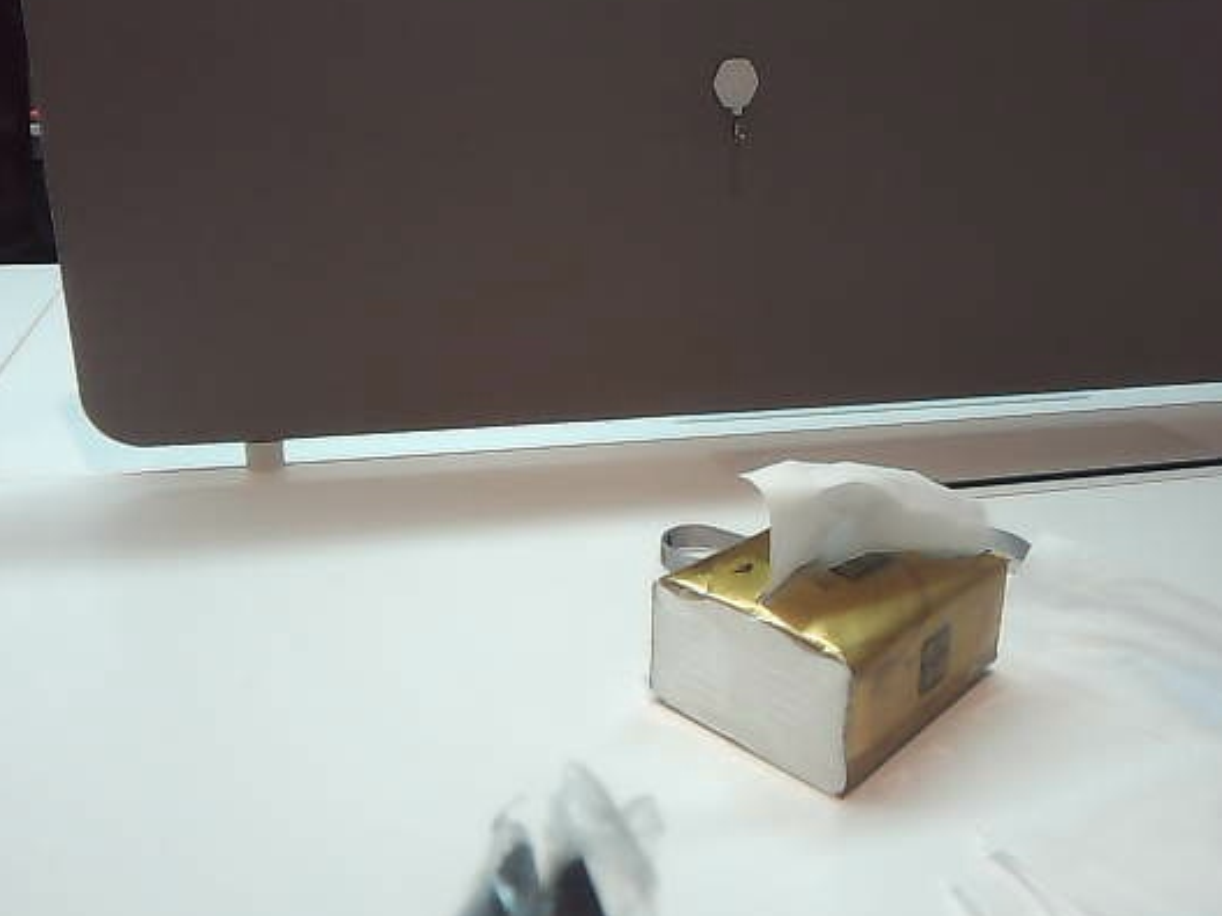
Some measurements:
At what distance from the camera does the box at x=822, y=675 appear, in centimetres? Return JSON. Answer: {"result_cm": 39}
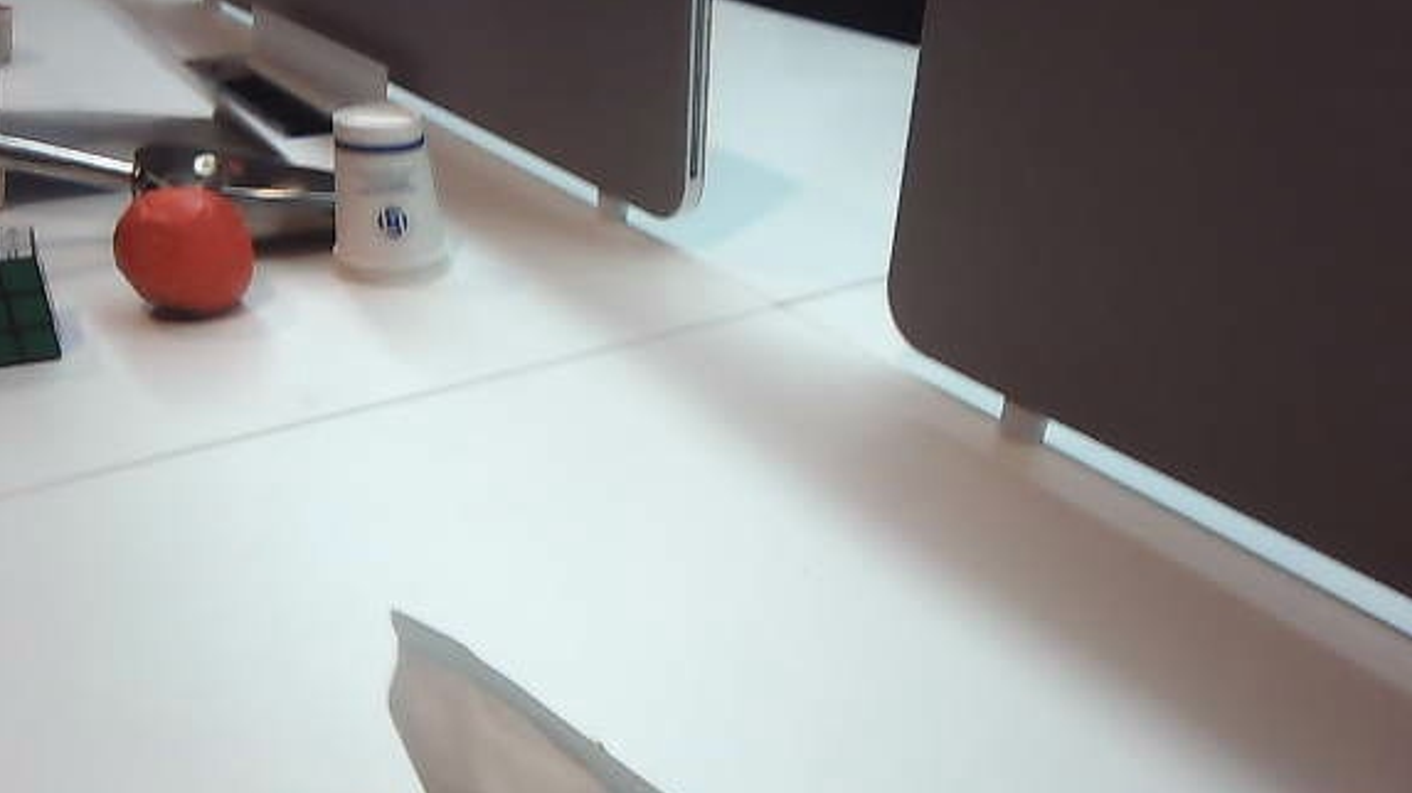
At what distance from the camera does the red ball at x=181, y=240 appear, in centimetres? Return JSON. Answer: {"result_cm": 63}
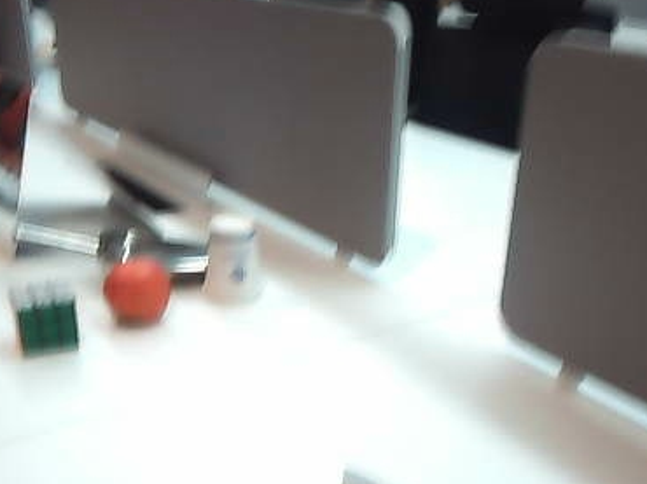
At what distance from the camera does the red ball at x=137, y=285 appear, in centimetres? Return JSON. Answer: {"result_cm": 88}
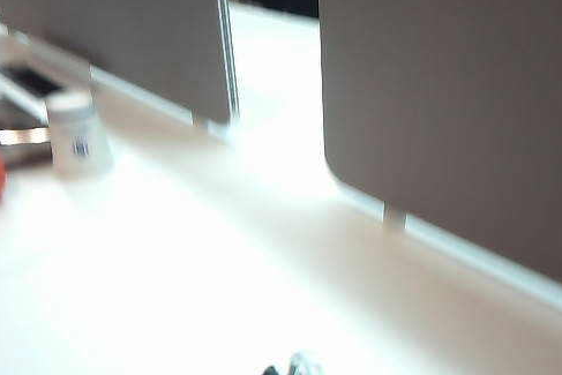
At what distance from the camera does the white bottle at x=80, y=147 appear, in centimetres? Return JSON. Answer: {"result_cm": 66}
